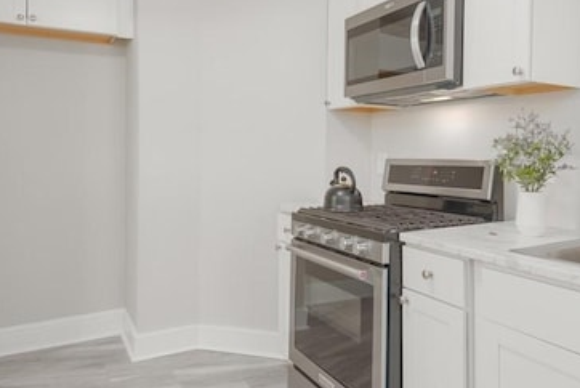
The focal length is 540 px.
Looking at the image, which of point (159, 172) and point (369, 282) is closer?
point (369, 282)

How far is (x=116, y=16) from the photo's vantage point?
3.37 m

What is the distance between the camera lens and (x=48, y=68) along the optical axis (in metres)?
3.57

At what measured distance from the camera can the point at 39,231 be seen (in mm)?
3663

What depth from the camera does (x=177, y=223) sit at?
352 cm

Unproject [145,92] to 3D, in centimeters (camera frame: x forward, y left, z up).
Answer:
(335, 87, 63)

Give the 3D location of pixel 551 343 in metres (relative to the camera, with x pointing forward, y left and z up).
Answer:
(1.44, -0.71, -0.40)

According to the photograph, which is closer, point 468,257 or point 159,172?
point 468,257

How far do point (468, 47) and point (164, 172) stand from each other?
6.82ft

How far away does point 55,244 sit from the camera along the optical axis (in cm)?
371

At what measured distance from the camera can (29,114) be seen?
3.56 m

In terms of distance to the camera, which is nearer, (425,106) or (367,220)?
(367,220)

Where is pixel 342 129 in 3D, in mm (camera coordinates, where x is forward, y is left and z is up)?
(3258, -323, 399)

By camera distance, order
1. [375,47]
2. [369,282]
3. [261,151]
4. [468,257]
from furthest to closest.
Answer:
1. [261,151]
2. [375,47]
3. [369,282]
4. [468,257]

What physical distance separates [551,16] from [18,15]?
112 inches

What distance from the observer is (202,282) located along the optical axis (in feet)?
11.8

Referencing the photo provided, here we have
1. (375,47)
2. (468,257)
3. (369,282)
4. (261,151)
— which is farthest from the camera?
(261,151)

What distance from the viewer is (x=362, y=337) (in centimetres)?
214

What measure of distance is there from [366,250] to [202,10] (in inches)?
84.0

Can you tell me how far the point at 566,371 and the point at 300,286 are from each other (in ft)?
4.59

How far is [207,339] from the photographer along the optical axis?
3.59 m

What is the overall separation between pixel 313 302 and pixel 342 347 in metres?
0.30

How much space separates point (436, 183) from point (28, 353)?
2729 mm
